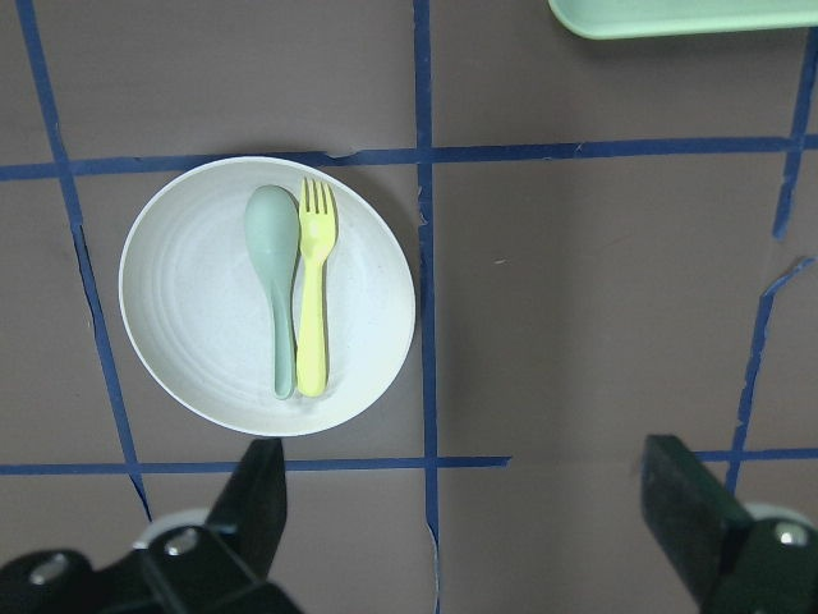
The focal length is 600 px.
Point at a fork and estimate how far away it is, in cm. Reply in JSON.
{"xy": [316, 205], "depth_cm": 38.9}
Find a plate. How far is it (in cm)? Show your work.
Position in the image: (192, 297)
Edges: (119, 296), (414, 296)
Size in the image = 414 − 119 = 295 px
True size ≈ 19.8 cm
Depth = focal length × true size / size in the image = 600 × 19.8 / 295 = 40.3 cm
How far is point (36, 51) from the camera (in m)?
0.37
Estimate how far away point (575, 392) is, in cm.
44.6
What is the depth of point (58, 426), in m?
0.46
